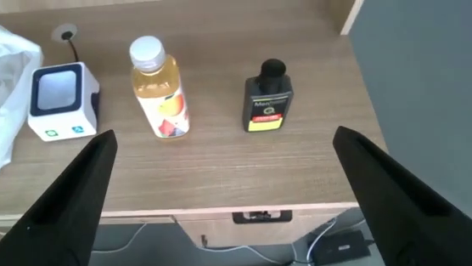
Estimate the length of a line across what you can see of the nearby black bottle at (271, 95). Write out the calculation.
Physical size ≈ 6.2 cm
Edge pixels: (245, 94), (291, 97)
Size in pixels = √((291 - 245)² + (97 - 94)²) = 46 px
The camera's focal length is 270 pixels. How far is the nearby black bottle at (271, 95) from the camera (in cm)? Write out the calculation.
Distance = focal length · physical size / size in pixels = 270 · 6.2 / 46 = 36.4 cm
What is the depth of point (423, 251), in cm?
7.2
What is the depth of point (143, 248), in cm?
107.7
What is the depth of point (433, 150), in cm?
121.8
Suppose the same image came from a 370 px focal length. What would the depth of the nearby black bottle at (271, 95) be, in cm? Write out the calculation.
Distance = focal length · physical size / size in pixels = 370 · 6.2 / 46 = 49.9 cm
